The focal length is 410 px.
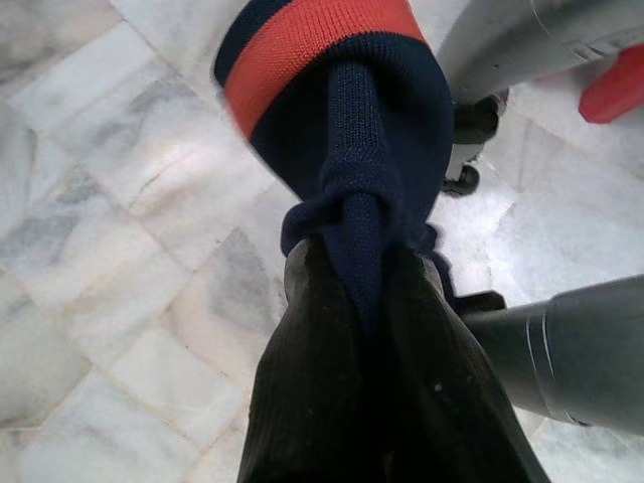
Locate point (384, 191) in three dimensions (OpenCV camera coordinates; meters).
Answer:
(0.011, -0.009, 0.076)

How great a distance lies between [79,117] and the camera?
2.874 ft

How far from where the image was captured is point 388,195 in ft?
0.249

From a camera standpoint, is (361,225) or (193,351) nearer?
(361,225)

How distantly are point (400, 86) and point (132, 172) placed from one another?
0.873 metres

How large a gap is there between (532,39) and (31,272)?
97.7 centimetres

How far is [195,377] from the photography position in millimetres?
810

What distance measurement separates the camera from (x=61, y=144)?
875 millimetres

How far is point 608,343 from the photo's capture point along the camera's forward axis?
0.233 m

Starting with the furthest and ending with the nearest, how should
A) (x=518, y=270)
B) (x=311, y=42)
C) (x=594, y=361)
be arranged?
1. (x=518, y=270)
2. (x=594, y=361)
3. (x=311, y=42)

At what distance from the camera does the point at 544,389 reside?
0.276m

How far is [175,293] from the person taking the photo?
0.825 metres

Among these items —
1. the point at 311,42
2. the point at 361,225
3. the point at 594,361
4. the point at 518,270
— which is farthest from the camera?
the point at 518,270

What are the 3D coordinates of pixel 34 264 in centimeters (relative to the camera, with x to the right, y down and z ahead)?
(-61.4, 4.6, 85.9)

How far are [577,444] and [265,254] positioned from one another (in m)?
0.685

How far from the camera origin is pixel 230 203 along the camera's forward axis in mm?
829

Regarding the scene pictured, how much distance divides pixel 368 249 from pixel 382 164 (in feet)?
0.059

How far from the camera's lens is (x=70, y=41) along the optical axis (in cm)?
89.1

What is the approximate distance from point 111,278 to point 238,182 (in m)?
0.330

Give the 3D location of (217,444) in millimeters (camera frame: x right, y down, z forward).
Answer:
(-210, 395, 797)

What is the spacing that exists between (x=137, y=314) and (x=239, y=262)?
237mm

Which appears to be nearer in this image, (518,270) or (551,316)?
(551,316)

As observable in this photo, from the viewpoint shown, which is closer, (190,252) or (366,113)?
(366,113)
